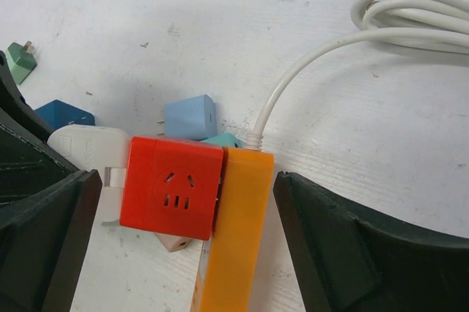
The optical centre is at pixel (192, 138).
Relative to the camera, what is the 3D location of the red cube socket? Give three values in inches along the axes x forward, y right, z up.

(7.7, -0.4, -0.7)

